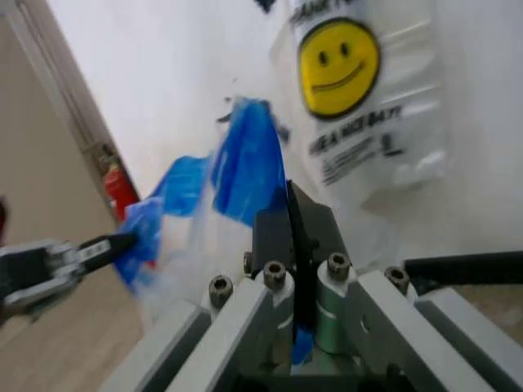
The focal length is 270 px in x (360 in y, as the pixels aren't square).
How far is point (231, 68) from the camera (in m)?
0.589
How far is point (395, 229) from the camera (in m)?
0.528
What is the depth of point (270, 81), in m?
0.552
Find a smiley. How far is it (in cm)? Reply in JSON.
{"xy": [338, 55], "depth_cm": 43.0}
